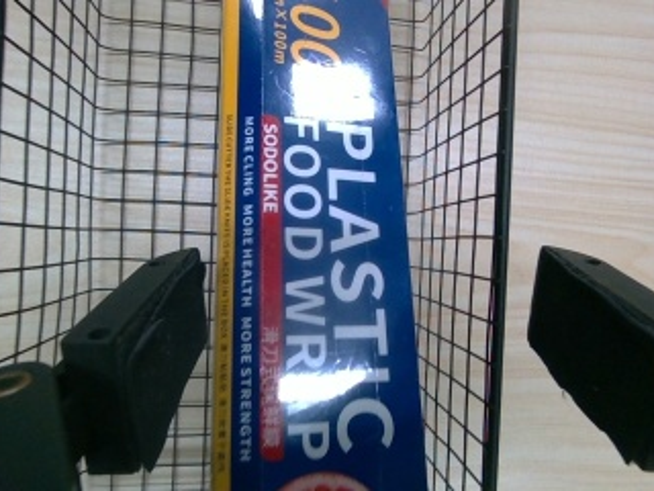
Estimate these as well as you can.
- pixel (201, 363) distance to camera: 201 millimetres
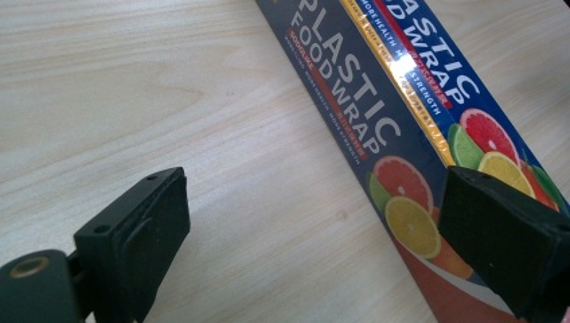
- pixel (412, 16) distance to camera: 134 millimetres
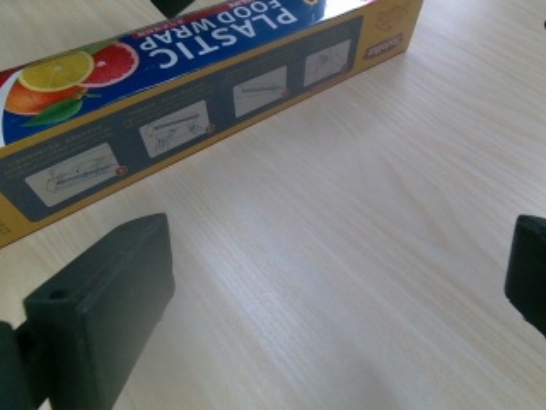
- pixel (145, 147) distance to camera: 196 millimetres
